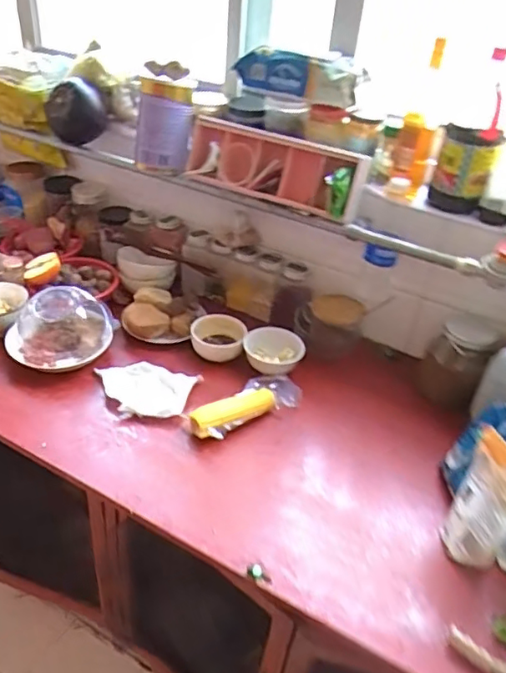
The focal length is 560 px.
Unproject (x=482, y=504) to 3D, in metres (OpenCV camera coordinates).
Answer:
(0.298, 0.220, 0.736)

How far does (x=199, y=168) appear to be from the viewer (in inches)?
40.96

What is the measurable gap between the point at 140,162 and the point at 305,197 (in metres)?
0.331

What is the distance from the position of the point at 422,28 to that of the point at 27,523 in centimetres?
124.7

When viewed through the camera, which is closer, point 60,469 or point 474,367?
point 60,469

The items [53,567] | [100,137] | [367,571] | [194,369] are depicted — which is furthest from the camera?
[53,567]

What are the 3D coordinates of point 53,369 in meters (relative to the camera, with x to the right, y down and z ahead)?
(-0.346, 0.058, 0.958)

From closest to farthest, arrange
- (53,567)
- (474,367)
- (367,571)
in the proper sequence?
(367,571) < (474,367) < (53,567)

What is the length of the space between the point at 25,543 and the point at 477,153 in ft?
3.950

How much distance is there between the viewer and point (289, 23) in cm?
114.9

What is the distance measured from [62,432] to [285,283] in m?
0.505

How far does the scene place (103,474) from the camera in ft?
2.686

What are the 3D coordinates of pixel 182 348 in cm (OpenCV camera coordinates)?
(-13.4, 2.2, 105.5)

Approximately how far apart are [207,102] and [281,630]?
902mm

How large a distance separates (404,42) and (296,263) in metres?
0.425

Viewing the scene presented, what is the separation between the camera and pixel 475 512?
741 mm

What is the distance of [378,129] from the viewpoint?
973 mm

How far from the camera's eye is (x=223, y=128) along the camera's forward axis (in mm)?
1005

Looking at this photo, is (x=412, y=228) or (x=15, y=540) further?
(x=15, y=540)

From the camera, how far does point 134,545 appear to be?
0.976 meters

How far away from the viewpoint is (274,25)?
1125 mm

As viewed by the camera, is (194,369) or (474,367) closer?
(474,367)

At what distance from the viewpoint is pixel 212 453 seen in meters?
0.874
